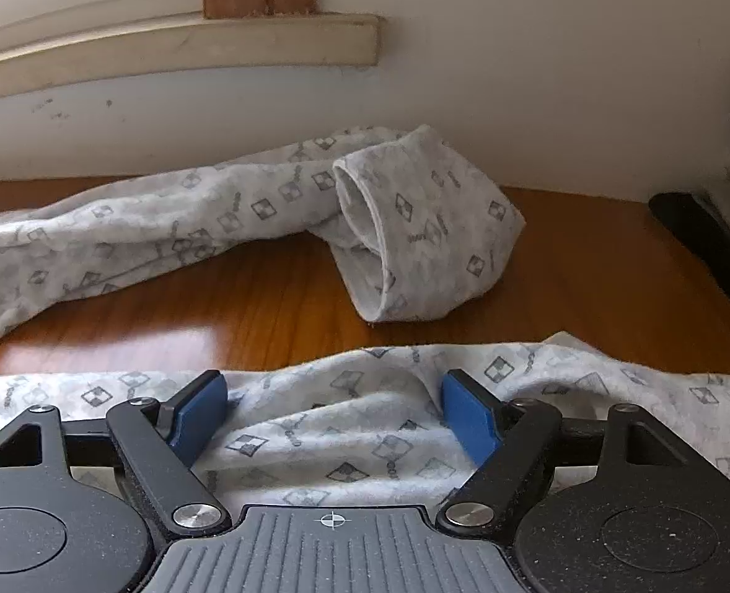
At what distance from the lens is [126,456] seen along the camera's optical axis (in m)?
0.07

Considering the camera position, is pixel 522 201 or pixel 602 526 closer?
pixel 602 526

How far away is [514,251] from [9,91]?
33.5 cm

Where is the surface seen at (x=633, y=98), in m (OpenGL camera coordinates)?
(0.180, 0.128, -0.247)

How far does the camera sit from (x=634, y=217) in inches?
10.83

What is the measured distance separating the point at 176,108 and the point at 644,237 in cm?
31.8

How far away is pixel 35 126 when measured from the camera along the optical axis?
27.6 centimetres

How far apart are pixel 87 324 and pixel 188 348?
0.05 meters

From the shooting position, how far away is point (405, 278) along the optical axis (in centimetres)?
17.0

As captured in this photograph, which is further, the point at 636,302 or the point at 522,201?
the point at 522,201

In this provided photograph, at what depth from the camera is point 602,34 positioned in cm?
22.5

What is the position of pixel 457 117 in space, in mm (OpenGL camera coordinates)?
(59, 110, -267)

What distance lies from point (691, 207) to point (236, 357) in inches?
11.84

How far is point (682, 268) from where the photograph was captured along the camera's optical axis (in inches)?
9.15

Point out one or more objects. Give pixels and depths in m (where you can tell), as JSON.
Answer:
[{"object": "curled cuff", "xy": [418, 233]}, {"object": "window sill", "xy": [139, 48]}, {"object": "brown wooden table", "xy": [263, 309], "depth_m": 0.189}]

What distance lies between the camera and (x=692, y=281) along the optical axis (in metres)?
0.22

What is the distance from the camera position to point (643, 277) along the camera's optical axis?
22.5 cm

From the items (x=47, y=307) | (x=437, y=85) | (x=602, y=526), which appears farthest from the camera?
(x=437, y=85)
